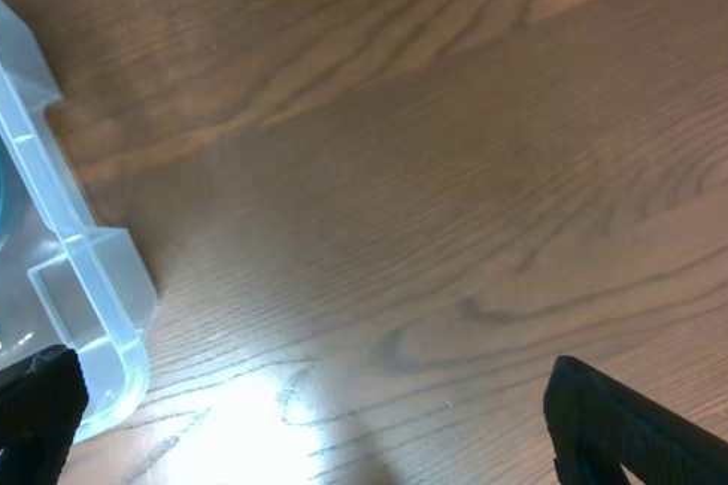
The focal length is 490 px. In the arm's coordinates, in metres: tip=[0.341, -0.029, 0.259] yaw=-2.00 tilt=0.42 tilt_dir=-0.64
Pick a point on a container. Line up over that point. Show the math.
Container: pixel (61, 285)
Where the gripper would land: (276, 256)
Gap right in the picture ≈ -0.153 m
Gap up in the picture ≈ -0.021 m
Picture right, in the arm's axes = (cos(yaw), sin(yaw)) = (cos(-2.00), sin(-2.00)) = (-0.416, -0.909)
Picture up, in the arm's axes = (-sin(yaw), cos(yaw)) = (0.909, -0.416)
Move = gap right × picture right + gap up × picture up = -0.153 × (-0.416, -0.909) + (-0.021) × (0.909, -0.416) = (0.045, 0.148) m
Goal = tip + move = (0.341, -0.029) + (0.045, 0.148) = (0.386, 0.119) m
Length of the move = √(0.045² + 0.148²) = 0.155 m
Already lined up (within 0.02 m)? 0.155 ≥ 0.02, so no
